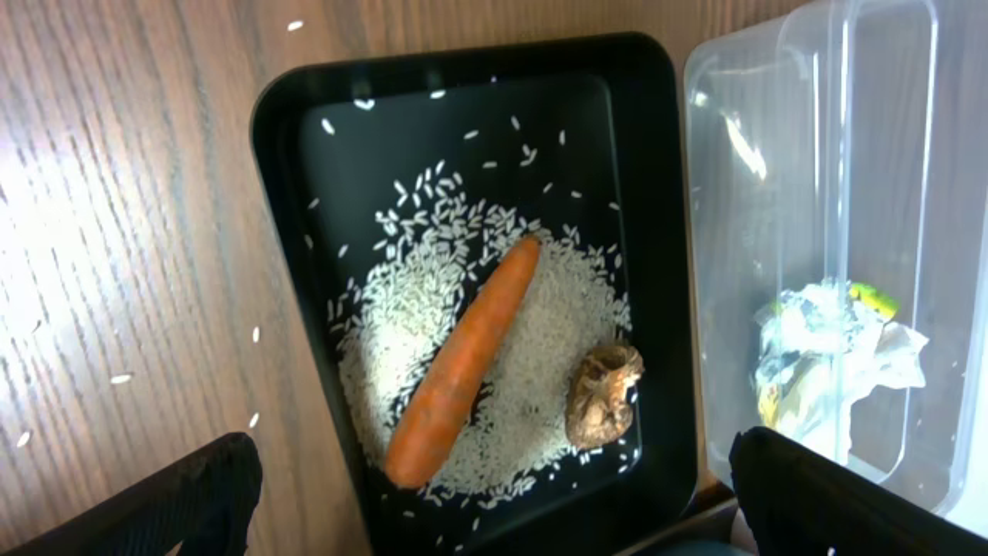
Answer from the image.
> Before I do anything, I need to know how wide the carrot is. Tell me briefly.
About 2.5 centimeters.
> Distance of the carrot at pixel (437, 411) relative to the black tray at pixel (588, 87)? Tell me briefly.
Around 17.9 centimeters, point to point.
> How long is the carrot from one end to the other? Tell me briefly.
I'd guess 13.3 centimeters.
